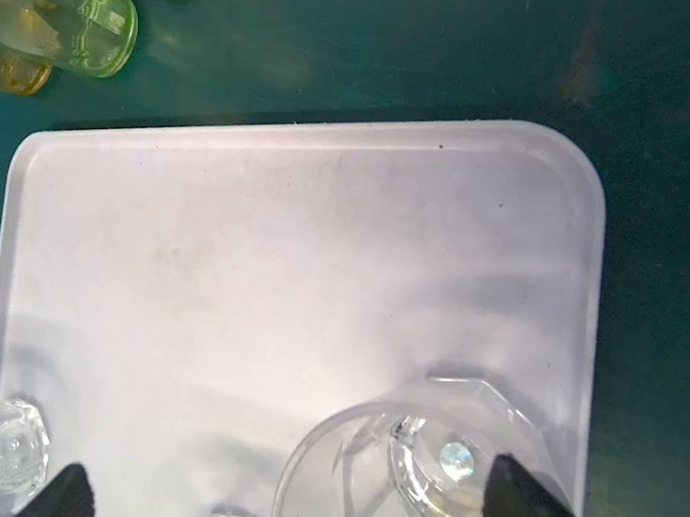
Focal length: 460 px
Q: Is the pink-lilac tray at (293, 272) positioned to the left or right of the gripper in this frame?
A: right
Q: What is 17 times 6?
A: 17 times 6 is 102.
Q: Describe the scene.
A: A pale tray with rounded corners lies on a dark green surface, with clear glass-like items along its near side. Green and amber transparent items sit beyond the tray at the upper left. Two dark gripper tips show at the bottom edge.
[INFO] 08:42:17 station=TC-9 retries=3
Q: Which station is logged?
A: TC-9
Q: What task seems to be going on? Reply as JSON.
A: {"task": "handling clear glassware on a tray"}
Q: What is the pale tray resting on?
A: A dark green surface
Q: In the approach direction, what's the distance between the fingertips and the pink-lilac tray at (293, 272) in inches? Just the number.
A: 5.6
